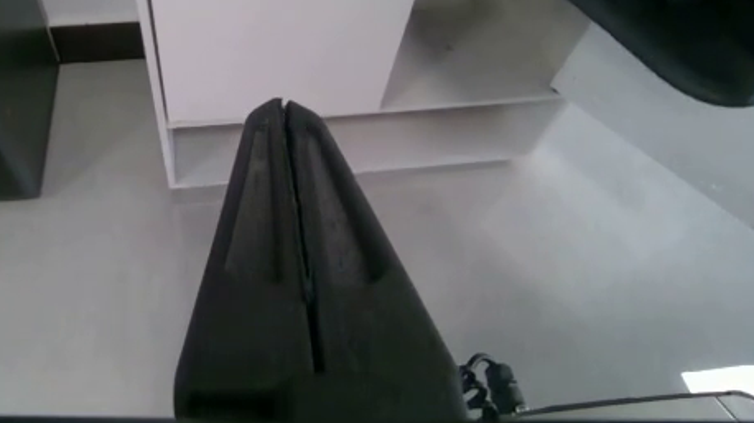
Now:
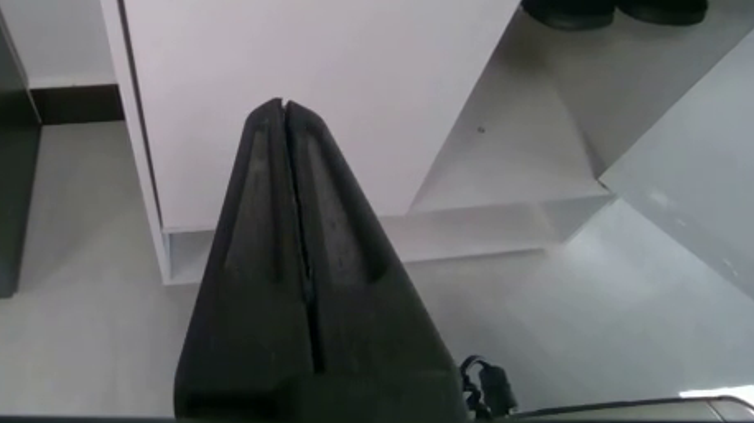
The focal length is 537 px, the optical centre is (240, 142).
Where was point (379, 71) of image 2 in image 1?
out of view
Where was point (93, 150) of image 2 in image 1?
[106, 84]
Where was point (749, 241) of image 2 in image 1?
[670, 119]
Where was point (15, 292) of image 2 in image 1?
[40, 196]
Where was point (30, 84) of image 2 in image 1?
[50, 23]
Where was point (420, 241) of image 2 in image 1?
[394, 148]
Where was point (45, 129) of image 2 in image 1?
[62, 67]
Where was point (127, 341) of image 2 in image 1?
[138, 234]
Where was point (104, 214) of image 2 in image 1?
[117, 135]
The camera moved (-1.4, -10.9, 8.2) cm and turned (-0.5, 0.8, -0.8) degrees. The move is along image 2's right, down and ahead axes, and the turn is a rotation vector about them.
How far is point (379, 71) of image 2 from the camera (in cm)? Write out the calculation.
Same point in image 1: out of view, so can't triangulate
Estimated depth ≈ 36.4 cm
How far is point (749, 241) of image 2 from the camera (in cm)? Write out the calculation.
Same point in image 1: (670, 119)
Lens distortion: too large to triangulate
Estimated depth ≈ 46.0 cm
